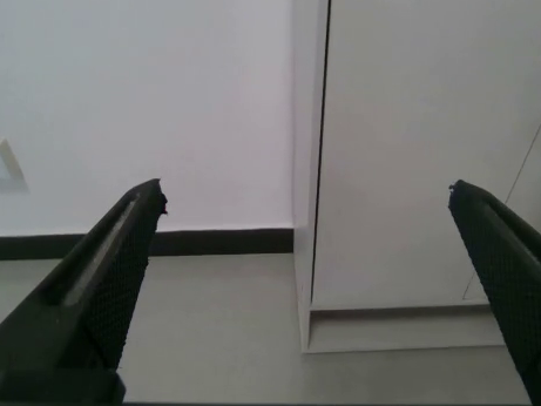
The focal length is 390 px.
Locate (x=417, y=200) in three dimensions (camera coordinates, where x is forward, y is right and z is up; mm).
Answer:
(397, 154, 3)

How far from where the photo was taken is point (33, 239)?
0.643 metres

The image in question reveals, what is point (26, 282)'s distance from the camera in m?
0.642

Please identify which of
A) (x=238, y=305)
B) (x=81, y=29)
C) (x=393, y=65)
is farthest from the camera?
(x=238, y=305)

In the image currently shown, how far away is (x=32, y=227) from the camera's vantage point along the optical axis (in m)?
0.637

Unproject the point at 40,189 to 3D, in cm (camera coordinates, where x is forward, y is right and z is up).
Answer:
(60.0, -36.0, 2.1)

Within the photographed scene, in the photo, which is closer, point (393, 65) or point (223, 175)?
point (393, 65)

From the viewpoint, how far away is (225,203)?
633 mm

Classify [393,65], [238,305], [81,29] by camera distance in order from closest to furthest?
1. [393,65]
2. [81,29]
3. [238,305]

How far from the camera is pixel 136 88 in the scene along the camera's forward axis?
521 millimetres

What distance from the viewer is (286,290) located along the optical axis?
0.620 meters

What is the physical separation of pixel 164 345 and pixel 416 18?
514 mm

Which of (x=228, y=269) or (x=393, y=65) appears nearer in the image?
(x=393, y=65)

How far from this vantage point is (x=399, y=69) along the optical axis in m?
0.314

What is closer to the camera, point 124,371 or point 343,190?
point 343,190

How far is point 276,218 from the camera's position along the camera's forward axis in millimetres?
655

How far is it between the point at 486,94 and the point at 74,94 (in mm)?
497

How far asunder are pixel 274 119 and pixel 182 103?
0.130 metres

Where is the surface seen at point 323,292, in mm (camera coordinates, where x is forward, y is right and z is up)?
(473, 66, -112)

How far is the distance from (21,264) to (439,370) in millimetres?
697

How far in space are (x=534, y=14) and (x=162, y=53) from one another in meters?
0.406

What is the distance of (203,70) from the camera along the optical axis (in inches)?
20.12

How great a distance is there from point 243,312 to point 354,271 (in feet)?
0.708
